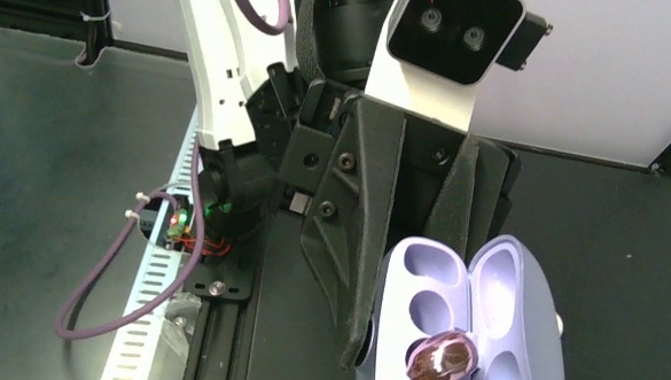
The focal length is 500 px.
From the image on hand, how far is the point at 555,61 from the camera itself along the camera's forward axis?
2.501 ft

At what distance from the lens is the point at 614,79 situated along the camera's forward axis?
78.3cm

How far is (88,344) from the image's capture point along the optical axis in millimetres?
479

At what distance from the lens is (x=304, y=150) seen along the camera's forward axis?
0.679 ft

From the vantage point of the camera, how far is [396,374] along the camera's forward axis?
12.9 centimetres

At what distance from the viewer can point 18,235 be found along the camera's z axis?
1.745 ft

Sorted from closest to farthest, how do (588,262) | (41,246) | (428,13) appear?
(428,13) < (41,246) < (588,262)

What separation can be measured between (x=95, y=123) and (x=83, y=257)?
8.03 inches

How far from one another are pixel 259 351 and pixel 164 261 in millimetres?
144

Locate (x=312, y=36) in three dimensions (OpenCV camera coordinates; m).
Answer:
(-0.011, -0.076, 0.243)

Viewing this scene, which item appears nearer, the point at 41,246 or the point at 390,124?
the point at 390,124

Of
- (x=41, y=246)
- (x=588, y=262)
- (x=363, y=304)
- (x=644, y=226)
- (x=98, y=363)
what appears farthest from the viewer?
(x=644, y=226)

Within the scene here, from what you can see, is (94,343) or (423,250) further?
(94,343)

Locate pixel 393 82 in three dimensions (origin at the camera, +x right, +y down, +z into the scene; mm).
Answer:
(25, -46, 207)

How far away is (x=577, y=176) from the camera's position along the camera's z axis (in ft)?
2.628

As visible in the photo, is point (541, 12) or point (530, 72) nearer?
point (541, 12)

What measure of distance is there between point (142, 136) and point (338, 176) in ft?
1.746

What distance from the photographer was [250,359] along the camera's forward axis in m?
0.500

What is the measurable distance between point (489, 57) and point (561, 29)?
633 mm

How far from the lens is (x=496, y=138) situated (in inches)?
35.05

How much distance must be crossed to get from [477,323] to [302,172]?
98 mm

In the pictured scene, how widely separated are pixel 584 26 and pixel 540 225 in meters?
0.305

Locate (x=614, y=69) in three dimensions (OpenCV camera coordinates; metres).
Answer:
(0.452, -0.195, 0.770)
